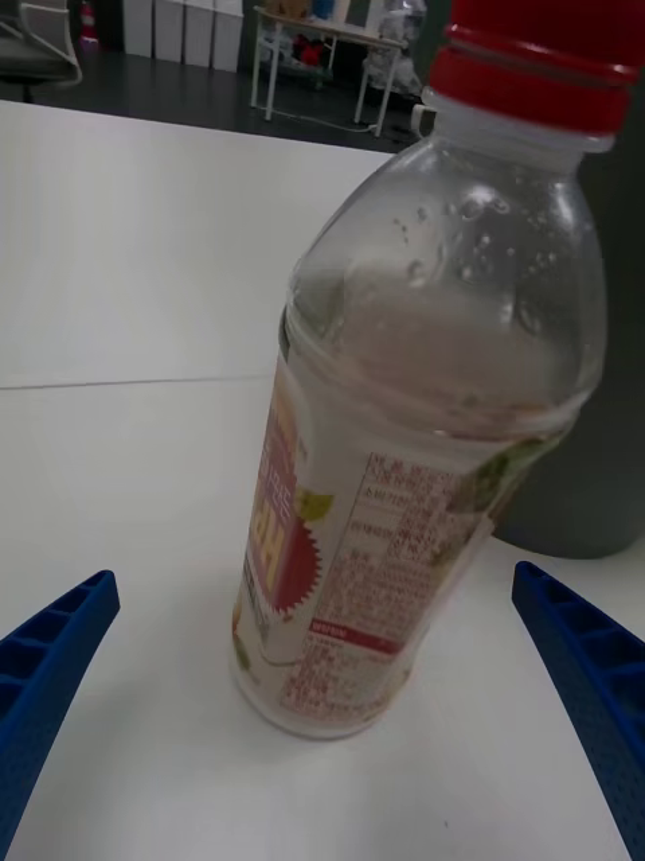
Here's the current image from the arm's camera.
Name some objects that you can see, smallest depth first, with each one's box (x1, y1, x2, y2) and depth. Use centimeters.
- plastic bottle: [232, 0, 642, 737]; 8.7 cm
- dark gray cylindrical container: [496, 79, 645, 558]; 23.4 cm
- cardboard box: [263, 0, 310, 19]; 365.0 cm
- white side table: [250, 7, 404, 137]; 367.0 cm
- white storage box: [332, 0, 351, 24]; 371.7 cm
- white storage box: [364, 0, 386, 35]; 373.7 cm
- white storage box: [124, 0, 153, 57]; 426.2 cm
- white storage box: [155, 0, 184, 62]; 426.9 cm
- white storage box: [184, 0, 214, 67]; 427.6 cm
- white storage box: [212, 0, 243, 71]; 430.1 cm
- red fire extinguisher: [81, 0, 98, 46]; 432.0 cm

